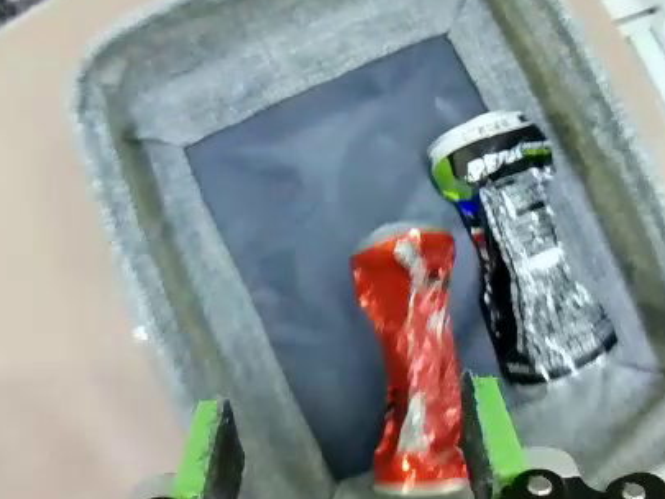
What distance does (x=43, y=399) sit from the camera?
1.058 ft

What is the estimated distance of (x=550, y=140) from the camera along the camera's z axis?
305 millimetres

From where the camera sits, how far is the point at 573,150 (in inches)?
11.35

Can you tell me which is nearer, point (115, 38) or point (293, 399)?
point (115, 38)

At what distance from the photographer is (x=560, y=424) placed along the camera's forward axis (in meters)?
0.29

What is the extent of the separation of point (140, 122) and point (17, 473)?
0.23 metres

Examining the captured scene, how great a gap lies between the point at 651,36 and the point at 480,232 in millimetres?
324

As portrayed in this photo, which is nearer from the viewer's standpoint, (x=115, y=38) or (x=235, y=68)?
(x=115, y=38)

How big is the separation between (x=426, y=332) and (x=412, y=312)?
0.01 m

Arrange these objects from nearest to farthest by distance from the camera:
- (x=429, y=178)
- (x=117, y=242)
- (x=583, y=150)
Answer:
(x=117, y=242) → (x=583, y=150) → (x=429, y=178)

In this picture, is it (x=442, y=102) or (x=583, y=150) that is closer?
(x=583, y=150)

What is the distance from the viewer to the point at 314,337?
1.007 ft

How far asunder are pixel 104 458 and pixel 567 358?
0.848ft

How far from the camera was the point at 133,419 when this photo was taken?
0.32 m

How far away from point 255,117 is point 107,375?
16.9cm

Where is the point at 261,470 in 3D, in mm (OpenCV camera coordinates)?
(-35, 109, 279)

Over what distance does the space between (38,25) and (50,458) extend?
28.0cm

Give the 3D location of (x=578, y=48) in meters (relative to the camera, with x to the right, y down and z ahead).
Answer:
(0.107, -0.088, 0.235)

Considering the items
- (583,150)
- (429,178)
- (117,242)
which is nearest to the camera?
(117,242)

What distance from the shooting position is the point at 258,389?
0.30m

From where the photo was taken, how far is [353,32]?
31.4 centimetres

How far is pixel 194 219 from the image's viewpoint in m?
0.31

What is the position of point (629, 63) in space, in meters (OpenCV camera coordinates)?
(0.176, -0.111, 0.312)
